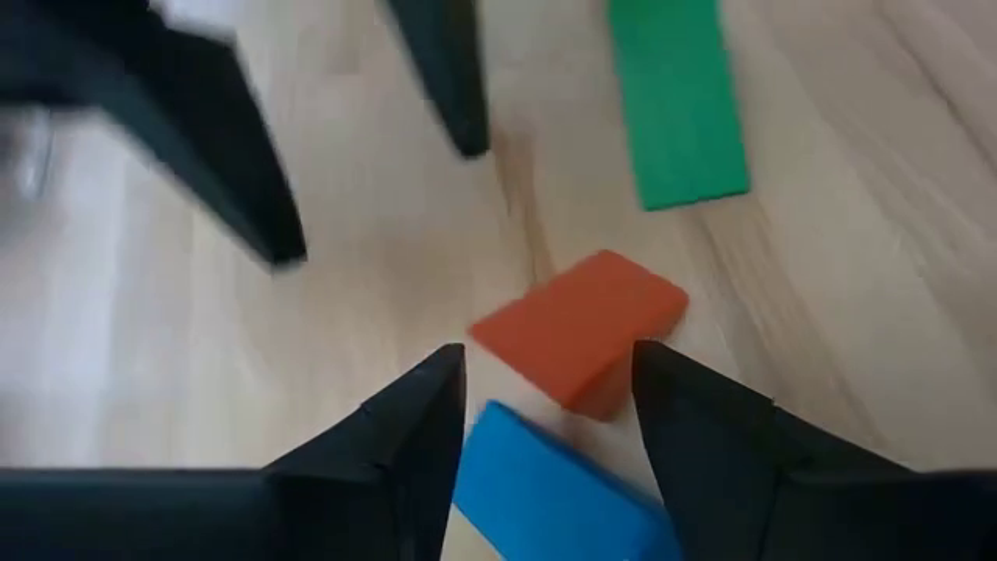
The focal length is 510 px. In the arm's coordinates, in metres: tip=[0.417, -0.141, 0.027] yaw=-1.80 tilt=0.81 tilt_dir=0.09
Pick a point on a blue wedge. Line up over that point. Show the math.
Blue wedge: at (544, 491)
Spot straight below the gripper: (555, 379)
Gap right in the picture ≈ -0.006 m
Gap up in the picture ≈ -0.023 m
Picture right, in the arm's axes = (cos(yaw), sin(yaw)) = (cos(-1.80), sin(-1.80)) = (-0.227, -0.974)
Picture up, in the arm's axes = (-sin(yaw), cos(yaw)) = (0.974, -0.227)
Move = gap right · picture right + gap up · picture up = -0.006 · (-0.227, -0.974) + (-0.023) · (0.974, -0.227) = (-0.021, 0.011) m
Goal = tip + move = (0.417, -0.141) + (-0.021, 0.011) = (0.396, -0.130) m
Distance to move = √((-0.021)² + 0.011²) = 0.024 m
Lined up before moving (within 0.02 m)? 0.024 ≥ 0.02, so no
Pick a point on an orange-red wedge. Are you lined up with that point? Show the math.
Orange-red wedge: at (584, 331)
Spot straight below the gripper: (555, 379)
Gap right in the picture ≈ 0.006 m
Gap up in the picture ≈ 0.014 m
Picture right, in the arm's axes = (cos(yaw), sin(yaw)) = (cos(-1.80), sin(-1.80)) = (-0.227, -0.974)
Picture up, in the arm's axes = (-sin(yaw), cos(yaw)) = (0.974, -0.227)
Move = gap right · picture right + gap up · picture up = 0.006 · (-0.227, -0.974) + 0.014 · (0.974, -0.227) = (0.012, -0.009) m
Goal = tip + move = (0.417, -0.141) + (0.012, -0.009) = (0.429, -0.150) m
Distance to move = √(0.012² + (-0.009)²) = 0.015 m
Lined up (within 0.02 m)? 0.015 < 0.02, so yes
